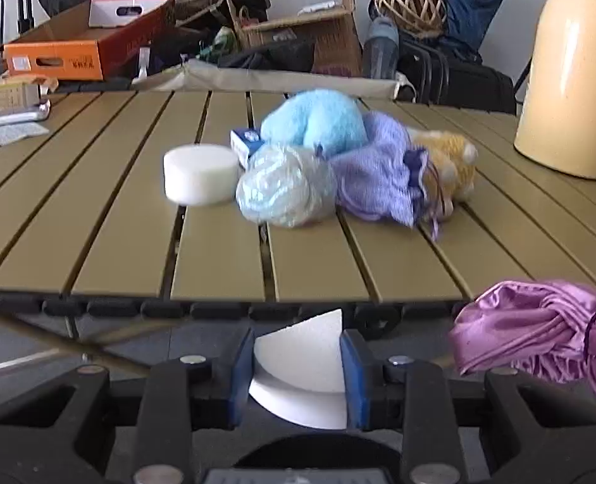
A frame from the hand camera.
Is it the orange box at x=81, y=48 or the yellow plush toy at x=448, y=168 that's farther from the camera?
the orange box
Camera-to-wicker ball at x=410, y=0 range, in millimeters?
1057 millimeters
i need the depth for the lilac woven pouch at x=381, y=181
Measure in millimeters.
336 millimeters
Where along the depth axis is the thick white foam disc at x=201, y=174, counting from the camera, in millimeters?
350 millimeters
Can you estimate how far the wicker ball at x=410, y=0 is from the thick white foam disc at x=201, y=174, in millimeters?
967 millimeters
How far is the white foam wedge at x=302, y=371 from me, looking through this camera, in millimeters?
130 millimeters
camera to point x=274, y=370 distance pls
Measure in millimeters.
131 millimeters
